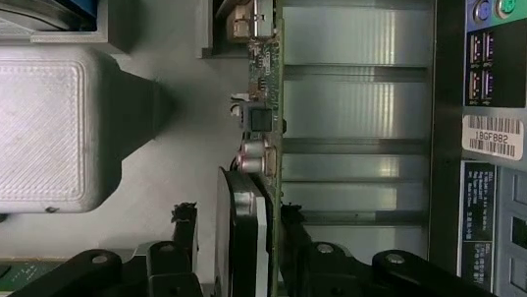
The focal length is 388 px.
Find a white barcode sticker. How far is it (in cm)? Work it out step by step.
Location: (496, 138)
Edges: (491, 155), (494, 115)
Size in the image = sqrt((494 - 491)^2 + (155 - 115)^2) = 40 px
True size: about 1.8 cm
Distance = focal length * true size / size in the image = 388 * 1.8 / 40 = 17.5 cm
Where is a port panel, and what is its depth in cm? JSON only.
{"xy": [496, 11], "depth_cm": 17.2}
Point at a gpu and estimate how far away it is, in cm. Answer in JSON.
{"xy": [260, 89], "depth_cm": 14.6}
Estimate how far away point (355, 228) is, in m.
0.21
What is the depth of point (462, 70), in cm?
19.2
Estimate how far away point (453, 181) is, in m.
0.19
